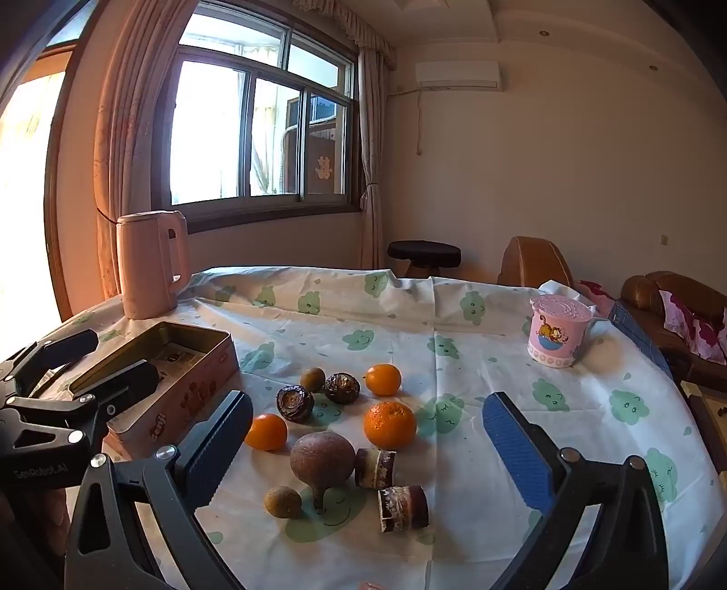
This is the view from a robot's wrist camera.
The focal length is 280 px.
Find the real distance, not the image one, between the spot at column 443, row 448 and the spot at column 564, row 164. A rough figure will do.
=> approx 2.57 meters
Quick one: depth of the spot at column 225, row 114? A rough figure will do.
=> Estimated at 1.15 meters.
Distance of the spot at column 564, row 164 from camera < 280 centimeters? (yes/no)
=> Yes.
